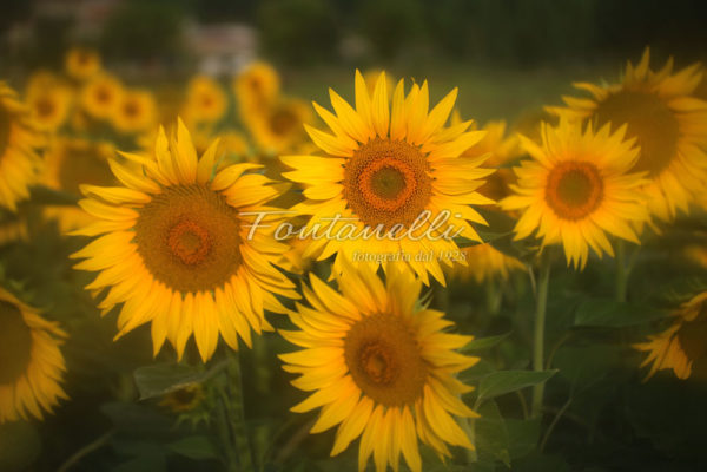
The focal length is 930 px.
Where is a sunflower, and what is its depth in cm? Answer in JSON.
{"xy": [185, 248], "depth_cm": 89.7}
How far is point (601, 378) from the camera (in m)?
1.037
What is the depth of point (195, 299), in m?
0.916
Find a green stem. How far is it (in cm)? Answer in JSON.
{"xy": [540, 332], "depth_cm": 97.0}
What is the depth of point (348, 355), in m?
0.887
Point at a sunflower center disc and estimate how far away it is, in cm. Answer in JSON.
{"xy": [189, 238], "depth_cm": 88.9}
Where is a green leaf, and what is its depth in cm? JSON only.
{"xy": [614, 313], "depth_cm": 95.9}
